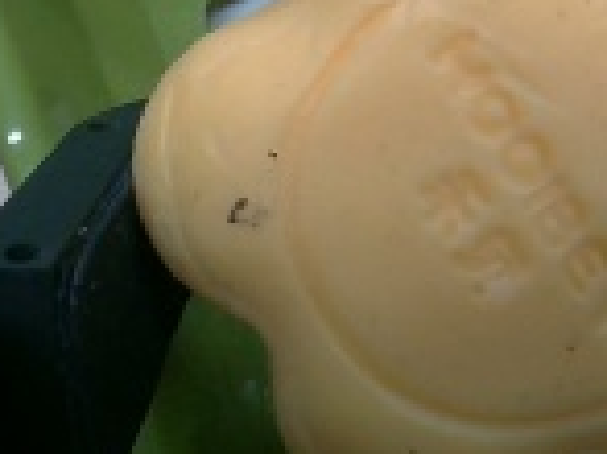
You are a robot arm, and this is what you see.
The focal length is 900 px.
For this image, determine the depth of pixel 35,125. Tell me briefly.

In camera coordinates, pixel 35,125 has a depth of 0.108 meters.

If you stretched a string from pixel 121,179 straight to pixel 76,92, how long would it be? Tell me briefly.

A string stretched from pixel 121,179 to pixel 76,92 would measure 0.043 meters.

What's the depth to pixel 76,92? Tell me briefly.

From where the picture was taken, pixel 76,92 is about 0.119 meters away.

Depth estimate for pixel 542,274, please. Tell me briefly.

The camera sees pixel 542,274 at a depth of 0.060 meters.

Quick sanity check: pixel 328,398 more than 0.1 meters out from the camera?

no

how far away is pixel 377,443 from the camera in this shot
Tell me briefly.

The estimated depth of pixel 377,443 from the camera is 0.064 meters.

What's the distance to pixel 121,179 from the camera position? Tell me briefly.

In this image, the depth of pixel 121,179 is roughly 0.080 meters.

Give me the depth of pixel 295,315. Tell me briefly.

Along the camera's viewing axis, pixel 295,315 is 0.063 meters out.

